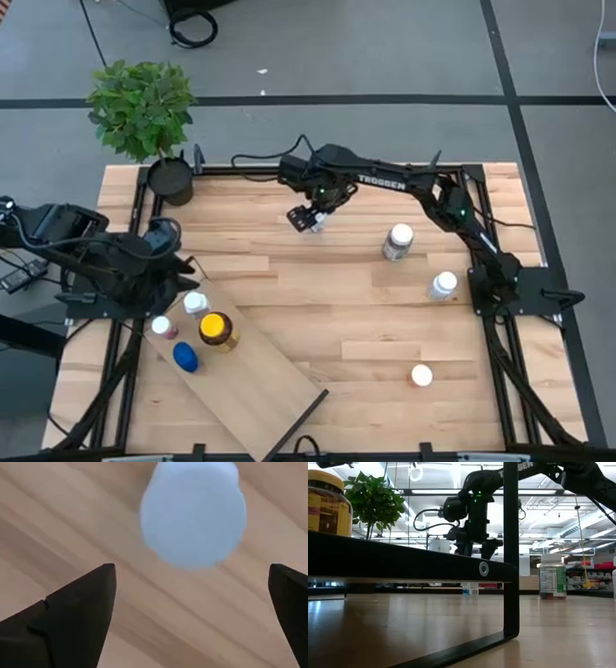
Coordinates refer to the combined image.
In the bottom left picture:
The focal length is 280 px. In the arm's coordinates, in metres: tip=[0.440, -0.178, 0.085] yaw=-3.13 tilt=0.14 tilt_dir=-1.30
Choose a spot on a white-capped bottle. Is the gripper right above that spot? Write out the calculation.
White-capped bottle: at (194, 506)
Spot straight below the gripper: (196, 571)
Gap right in the image: about -0.002 m
Gap up in the image: about 0.026 m
Image right, in the arm's axes = (cos(yaw), sin(yaw)) = (cos(-3.13), sin(-3.13)) = (-1.000, -0.012)
Image up, in the arm's axes = (-sin(yaw), cos(yaw)) = (0.012, -1.000)
Move = gap right * image right + gap up * image up = -0.002 * (-1.000, -0.012) + 0.026 * (0.012, -1.000) = (0.002, -0.026) m
Goal = tip + move = (0.440, -0.178) + (0.002, -0.026) = (0.442, -0.204) m
Distance to move = sqrt(0.002^2 + (-0.026)^2) = 0.026 m
Lined up (within 0.02 m)? 0.026 >= 0.02, so no
